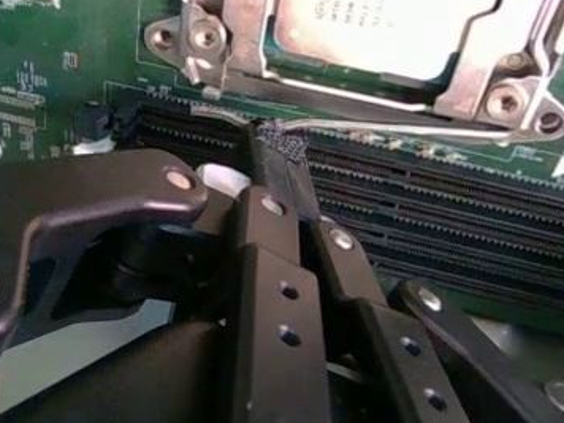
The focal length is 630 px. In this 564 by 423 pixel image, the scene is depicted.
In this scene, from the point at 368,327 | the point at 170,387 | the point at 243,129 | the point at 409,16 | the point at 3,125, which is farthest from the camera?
the point at 3,125

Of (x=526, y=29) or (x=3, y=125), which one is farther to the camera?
(x=3, y=125)

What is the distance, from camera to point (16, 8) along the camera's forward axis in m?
0.155

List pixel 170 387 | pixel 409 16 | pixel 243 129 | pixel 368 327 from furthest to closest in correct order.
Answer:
pixel 243 129, pixel 409 16, pixel 368 327, pixel 170 387

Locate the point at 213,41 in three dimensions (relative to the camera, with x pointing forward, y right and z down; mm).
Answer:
(146, -16, -40)

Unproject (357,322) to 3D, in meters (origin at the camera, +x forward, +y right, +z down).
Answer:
(0.102, 0.012, 0.018)

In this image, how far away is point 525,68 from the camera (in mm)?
142

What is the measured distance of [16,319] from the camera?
0.227ft

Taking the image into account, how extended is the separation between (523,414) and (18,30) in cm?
14.5

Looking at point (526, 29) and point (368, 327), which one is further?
point (526, 29)

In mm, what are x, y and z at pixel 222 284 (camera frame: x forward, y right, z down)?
(102, -10, 12)

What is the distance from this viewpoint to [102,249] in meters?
0.105

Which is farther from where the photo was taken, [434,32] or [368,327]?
[434,32]

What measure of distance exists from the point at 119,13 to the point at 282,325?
0.100 meters

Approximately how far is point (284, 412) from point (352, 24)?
92mm

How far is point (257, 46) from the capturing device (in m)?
0.143

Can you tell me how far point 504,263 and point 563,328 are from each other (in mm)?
29

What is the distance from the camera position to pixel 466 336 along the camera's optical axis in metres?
0.116

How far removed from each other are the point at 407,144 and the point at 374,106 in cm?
1.5

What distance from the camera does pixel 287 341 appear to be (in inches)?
3.42

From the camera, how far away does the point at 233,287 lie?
9.4cm

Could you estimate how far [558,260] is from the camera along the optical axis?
170 mm

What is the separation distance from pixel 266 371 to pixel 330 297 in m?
0.036
